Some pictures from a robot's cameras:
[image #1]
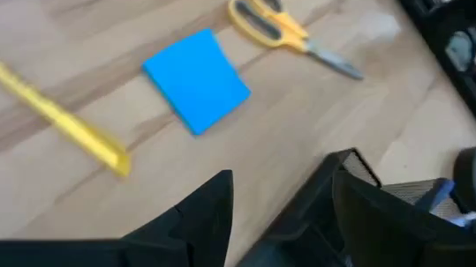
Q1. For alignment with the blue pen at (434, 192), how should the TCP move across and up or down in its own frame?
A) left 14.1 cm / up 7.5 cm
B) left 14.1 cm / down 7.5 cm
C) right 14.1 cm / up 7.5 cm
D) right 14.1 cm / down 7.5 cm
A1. D

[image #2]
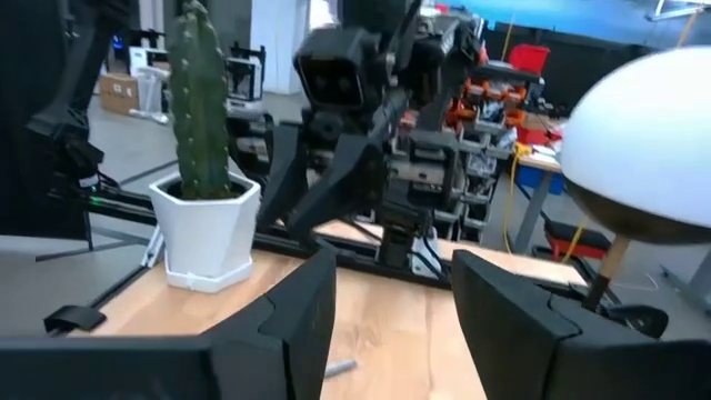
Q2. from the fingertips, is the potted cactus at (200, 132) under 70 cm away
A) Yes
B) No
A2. A

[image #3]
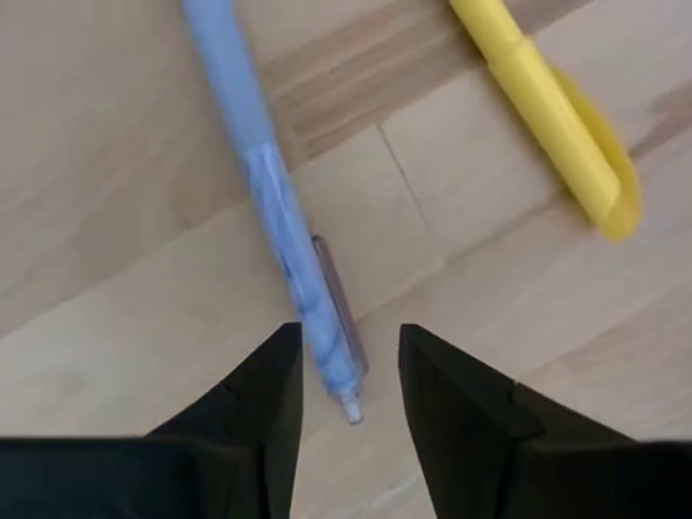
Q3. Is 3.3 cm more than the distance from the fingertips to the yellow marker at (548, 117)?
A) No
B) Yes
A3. A

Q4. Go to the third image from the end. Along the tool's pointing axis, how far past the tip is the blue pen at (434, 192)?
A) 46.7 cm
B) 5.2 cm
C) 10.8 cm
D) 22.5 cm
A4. C

